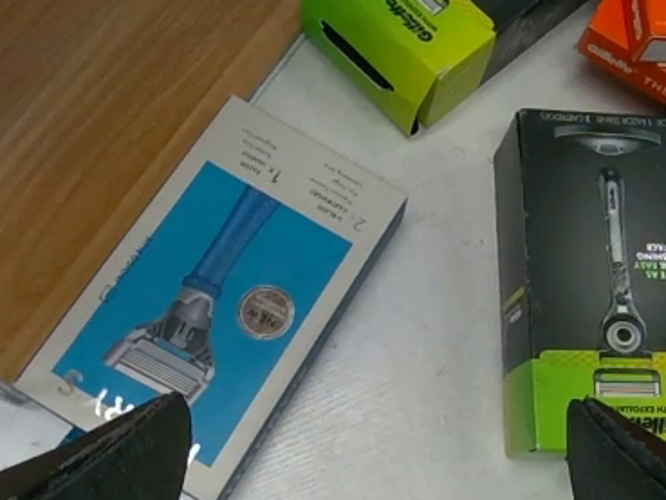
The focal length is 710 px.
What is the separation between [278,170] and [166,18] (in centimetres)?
12.9

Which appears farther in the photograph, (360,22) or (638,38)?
(360,22)

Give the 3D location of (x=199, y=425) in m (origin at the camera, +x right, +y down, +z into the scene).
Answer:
(-0.063, 0.084, 0.338)

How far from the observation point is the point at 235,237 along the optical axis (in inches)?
14.65

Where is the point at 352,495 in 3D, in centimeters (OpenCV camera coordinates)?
(1.0, 12.8, 35.9)

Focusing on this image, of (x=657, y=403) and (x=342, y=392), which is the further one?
(x=342, y=392)

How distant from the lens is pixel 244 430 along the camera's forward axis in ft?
1.108

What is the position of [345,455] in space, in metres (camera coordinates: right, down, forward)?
(0.007, 0.108, 0.366)

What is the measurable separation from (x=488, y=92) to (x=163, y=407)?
0.356 meters

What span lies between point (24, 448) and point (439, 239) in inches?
9.73

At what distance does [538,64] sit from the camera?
45.2 cm

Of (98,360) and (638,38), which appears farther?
(638,38)

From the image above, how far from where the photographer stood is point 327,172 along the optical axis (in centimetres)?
38.5

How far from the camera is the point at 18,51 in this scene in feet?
1.420

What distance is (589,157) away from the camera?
36.8 cm

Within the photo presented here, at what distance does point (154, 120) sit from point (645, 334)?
289 mm

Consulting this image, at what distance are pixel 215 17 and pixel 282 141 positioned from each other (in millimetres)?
103

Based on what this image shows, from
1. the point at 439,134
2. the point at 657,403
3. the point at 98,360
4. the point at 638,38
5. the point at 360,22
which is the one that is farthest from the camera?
the point at 439,134

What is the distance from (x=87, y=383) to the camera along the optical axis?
34.4cm

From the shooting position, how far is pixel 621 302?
0.341 m

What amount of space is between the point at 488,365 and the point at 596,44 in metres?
0.190

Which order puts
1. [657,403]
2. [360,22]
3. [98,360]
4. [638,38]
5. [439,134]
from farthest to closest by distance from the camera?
[439,134] > [360,22] > [638,38] > [98,360] > [657,403]

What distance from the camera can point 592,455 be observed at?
4.82 inches
